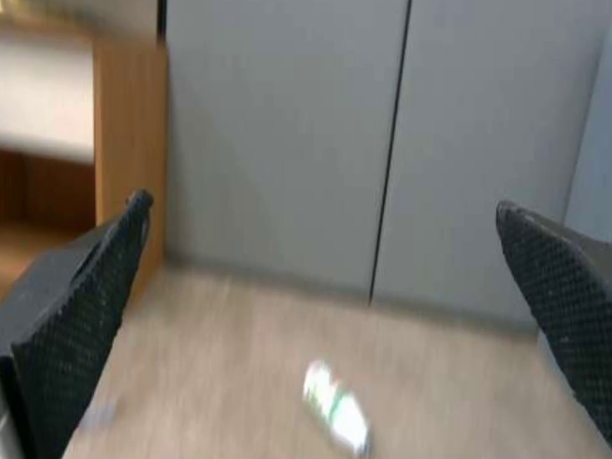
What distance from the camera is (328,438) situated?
2.038ft

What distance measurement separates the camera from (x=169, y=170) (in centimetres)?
99.4

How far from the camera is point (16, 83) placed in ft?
2.117

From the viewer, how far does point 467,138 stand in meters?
0.897

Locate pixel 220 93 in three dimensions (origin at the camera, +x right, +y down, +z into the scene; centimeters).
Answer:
(-19.9, -23.6, 93.4)

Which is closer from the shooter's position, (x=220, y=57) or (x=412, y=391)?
(x=412, y=391)

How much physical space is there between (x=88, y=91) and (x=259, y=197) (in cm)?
42.8

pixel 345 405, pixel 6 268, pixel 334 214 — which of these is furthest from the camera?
pixel 334 214

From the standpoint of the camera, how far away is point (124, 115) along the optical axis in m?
0.759

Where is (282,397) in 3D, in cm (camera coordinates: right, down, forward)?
(-3.9, 21.1, 68.1)

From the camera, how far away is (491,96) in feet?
2.854

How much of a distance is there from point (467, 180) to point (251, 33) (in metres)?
0.542

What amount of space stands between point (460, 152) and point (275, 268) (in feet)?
1.574

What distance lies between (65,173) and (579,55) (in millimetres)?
1180

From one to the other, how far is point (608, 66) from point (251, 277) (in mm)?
821

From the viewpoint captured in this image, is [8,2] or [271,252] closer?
[8,2]

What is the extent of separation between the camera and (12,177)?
95.7 cm

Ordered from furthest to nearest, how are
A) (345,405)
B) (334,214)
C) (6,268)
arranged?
1. (334,214)
2. (6,268)
3. (345,405)

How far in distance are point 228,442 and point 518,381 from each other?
0.575m

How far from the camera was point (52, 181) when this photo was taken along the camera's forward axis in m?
1.001

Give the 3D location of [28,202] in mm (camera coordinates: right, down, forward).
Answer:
(-711, -51, 1017)

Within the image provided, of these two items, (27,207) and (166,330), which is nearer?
(166,330)

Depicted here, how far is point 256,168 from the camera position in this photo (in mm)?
968
